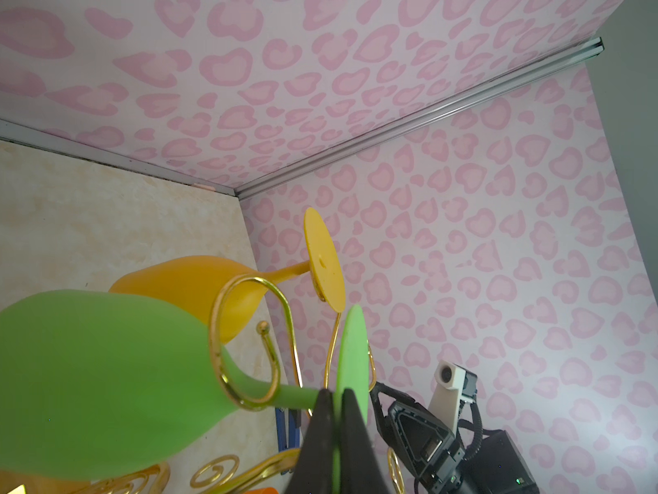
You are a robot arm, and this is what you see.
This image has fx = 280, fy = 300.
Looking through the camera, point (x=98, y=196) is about 415 mm away.
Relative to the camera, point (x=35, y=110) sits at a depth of 353 mm.
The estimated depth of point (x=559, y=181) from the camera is 672 mm.
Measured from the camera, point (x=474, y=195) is 716 mm away.
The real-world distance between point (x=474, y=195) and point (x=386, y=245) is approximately 257 mm.
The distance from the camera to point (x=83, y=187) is 398 mm.
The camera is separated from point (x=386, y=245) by 774 mm.
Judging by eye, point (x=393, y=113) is 679 mm from the camera.
